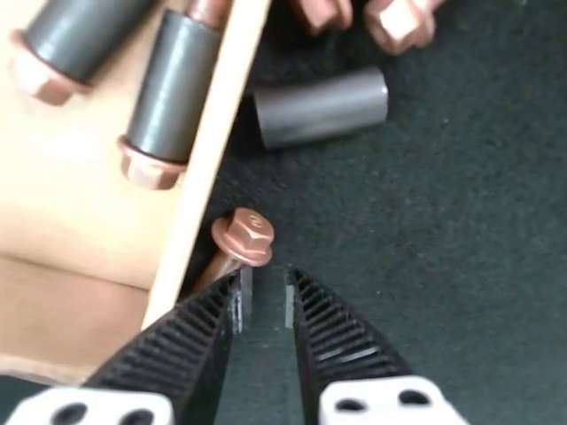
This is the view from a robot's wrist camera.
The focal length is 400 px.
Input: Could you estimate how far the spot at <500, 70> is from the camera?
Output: 0.116 m
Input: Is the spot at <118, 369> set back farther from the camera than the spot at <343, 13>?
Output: No
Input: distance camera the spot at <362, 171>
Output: 0.129 m
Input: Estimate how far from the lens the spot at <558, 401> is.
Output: 0.177 m
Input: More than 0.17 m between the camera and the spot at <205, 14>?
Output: No
